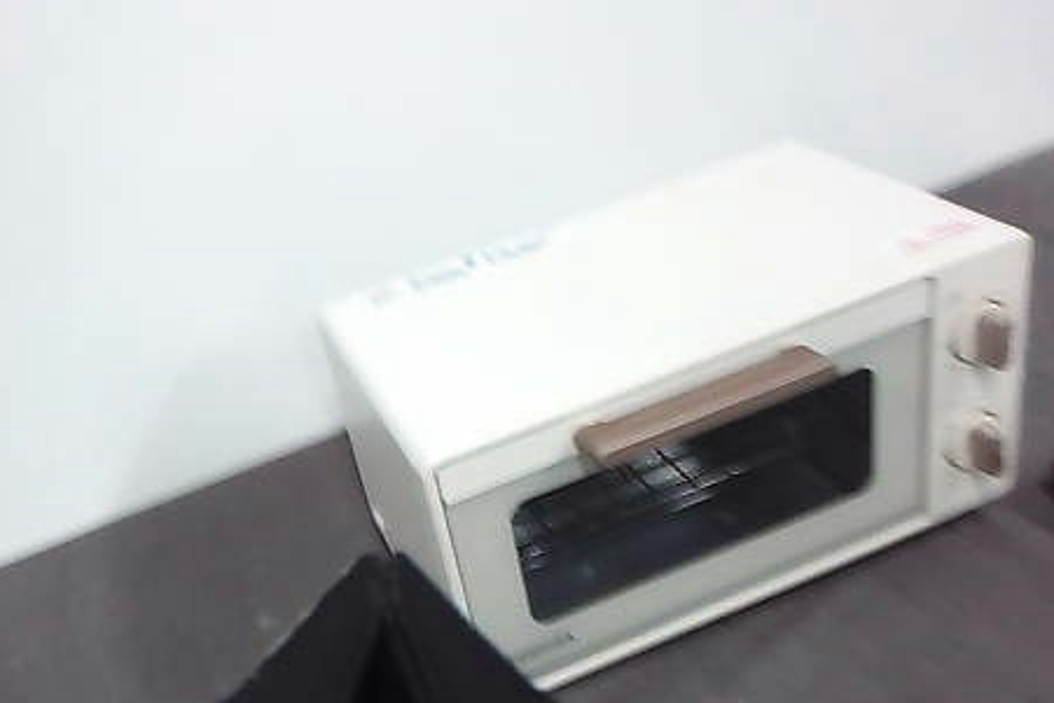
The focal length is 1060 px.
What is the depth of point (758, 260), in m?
0.604
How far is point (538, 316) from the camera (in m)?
0.605
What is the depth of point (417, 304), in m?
0.653
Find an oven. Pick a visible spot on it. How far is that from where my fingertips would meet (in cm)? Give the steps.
Where the fingertips would meet: pixel (390, 630), depth ≈ 12.3 cm
Oven: pixel (692, 409), depth ≈ 52.0 cm
Ahead = object depth - fingertip depth = 52.0 - 12.3 = 39.7 cm
Right of the fingertips ≈ 15.1 cm
Down from the fingertips ≈ -1.3 cm
Distance = sqrt(ahead^2 + right^2 + down^2) = sqrt(39.7^2 + 15.1^2 + (-1.3)^2) = 42.5 cm
